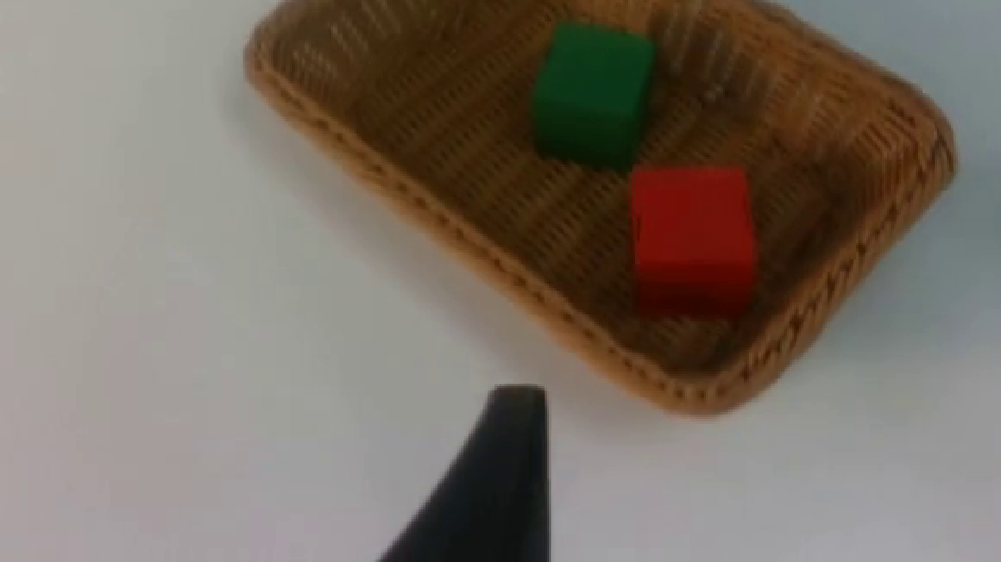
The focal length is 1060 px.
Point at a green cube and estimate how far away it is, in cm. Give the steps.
Location: (594, 90)
Edges: (578, 162), (605, 27)
Apparent size = √((605 − 578)² + (162 − 27)²) = 138 px
Real size ≈ 6.7 cm
Depth = focal length × real size ÷ apparent size = 1060 × 6.7 ÷ 138 = 51.5 cm
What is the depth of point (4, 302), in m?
0.495
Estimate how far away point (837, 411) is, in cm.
45.9
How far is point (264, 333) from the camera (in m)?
0.484
